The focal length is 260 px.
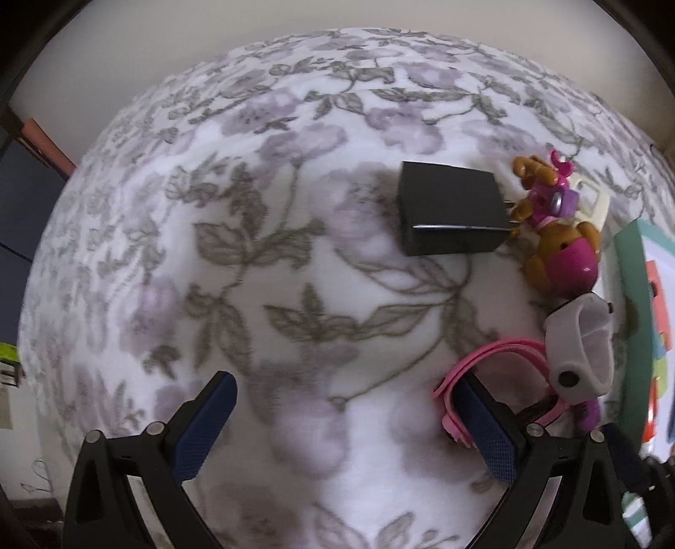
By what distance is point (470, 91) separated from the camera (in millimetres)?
158

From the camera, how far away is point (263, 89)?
0.20 m

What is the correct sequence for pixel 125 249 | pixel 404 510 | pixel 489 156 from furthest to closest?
pixel 125 249 > pixel 489 156 > pixel 404 510

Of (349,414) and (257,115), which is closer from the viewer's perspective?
(349,414)

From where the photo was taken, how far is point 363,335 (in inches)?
4.71

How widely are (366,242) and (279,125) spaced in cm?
13.2

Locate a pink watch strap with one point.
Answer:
(498, 355)

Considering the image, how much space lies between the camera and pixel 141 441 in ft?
0.18

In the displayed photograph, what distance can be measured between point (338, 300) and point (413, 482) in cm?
9.8

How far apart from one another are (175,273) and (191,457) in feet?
0.40

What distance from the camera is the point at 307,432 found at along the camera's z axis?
0.361ft

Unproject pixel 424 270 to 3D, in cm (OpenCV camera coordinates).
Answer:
(4.1, -1.3, 12.4)

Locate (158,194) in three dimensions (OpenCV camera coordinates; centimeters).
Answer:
(-16.1, -8.9, 17.2)

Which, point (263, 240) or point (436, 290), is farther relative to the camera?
point (263, 240)

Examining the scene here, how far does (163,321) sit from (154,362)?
28mm

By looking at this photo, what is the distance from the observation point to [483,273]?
119mm

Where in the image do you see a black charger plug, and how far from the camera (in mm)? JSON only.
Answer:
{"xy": [452, 216], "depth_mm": 101}

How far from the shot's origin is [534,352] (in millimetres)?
93

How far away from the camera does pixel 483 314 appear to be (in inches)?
4.48
